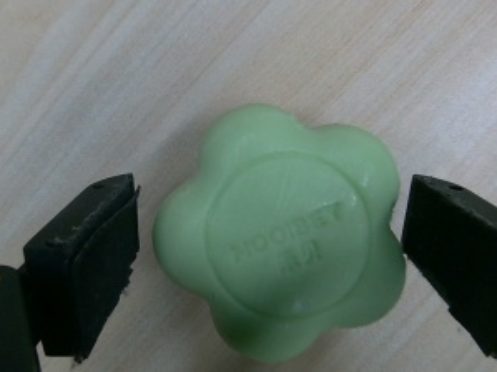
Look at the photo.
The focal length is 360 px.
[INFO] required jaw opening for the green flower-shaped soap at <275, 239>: 6 cm
